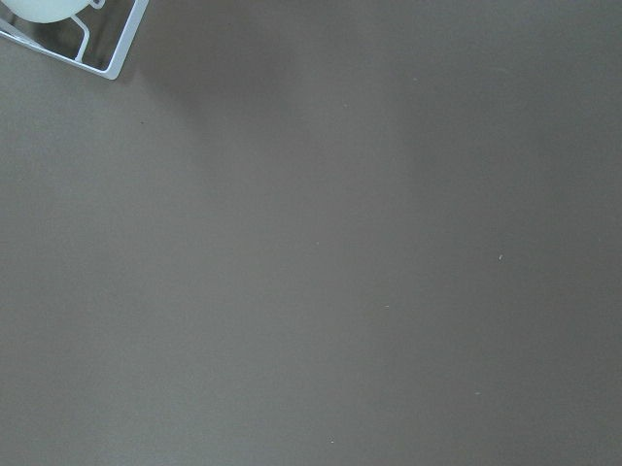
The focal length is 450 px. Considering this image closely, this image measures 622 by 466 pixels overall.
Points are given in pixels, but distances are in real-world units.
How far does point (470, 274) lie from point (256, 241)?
0.161 metres

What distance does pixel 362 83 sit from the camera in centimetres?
33.8

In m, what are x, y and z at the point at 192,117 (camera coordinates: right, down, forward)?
(-0.090, -0.089, 0.342)

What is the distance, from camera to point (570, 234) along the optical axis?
331 mm

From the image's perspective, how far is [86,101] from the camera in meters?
0.345

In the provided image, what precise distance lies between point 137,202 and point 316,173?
5.40 inches

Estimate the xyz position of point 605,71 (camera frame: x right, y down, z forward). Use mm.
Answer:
(217, -121, 332)

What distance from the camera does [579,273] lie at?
1.085 feet

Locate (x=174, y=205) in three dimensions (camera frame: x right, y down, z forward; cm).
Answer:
(-10.3, -2.3, 34.2)

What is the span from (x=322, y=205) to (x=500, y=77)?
0.162 meters

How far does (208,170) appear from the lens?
341 millimetres

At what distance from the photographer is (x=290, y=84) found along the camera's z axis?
34.0cm

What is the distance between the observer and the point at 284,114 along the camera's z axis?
0.340 metres

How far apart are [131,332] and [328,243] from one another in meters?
0.163

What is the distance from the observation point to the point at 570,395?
330 millimetres

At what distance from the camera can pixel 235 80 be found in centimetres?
34.1

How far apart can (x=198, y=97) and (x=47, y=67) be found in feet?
0.397

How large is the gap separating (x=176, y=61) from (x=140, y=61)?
0.028 m
